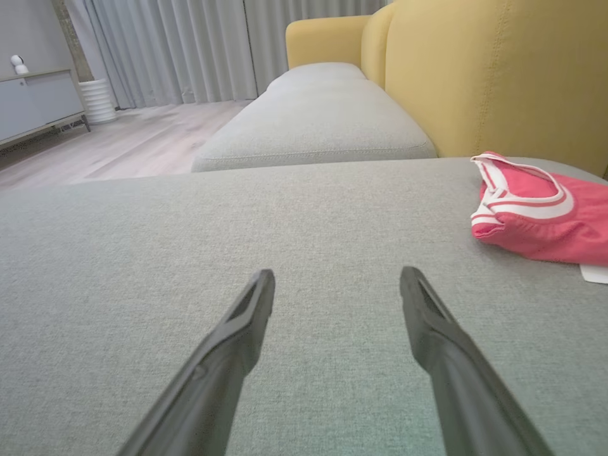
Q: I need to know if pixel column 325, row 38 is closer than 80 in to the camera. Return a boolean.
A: false
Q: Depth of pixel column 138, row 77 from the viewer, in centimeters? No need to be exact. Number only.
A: 384
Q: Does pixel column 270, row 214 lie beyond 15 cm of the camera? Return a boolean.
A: true
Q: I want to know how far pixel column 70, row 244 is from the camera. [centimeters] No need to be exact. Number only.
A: 32
